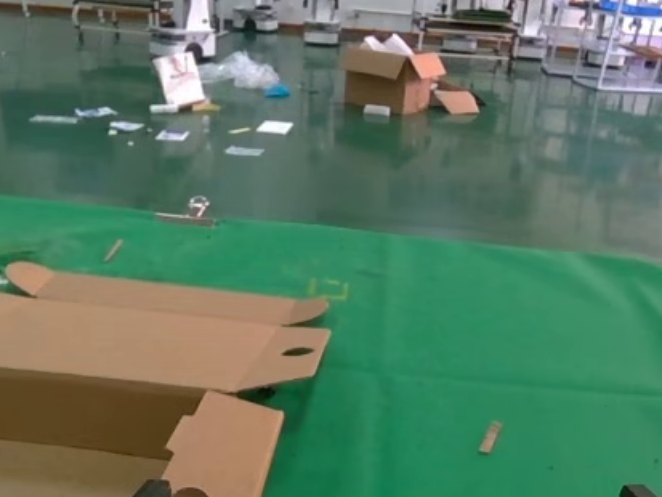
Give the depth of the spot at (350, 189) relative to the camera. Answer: Roughly 300.9 centimetres
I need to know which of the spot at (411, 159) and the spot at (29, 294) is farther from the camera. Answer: The spot at (411, 159)
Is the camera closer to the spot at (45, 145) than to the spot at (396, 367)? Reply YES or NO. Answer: NO
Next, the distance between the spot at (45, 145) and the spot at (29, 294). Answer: Roughly 295.9 centimetres
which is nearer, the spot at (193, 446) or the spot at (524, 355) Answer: The spot at (193, 446)
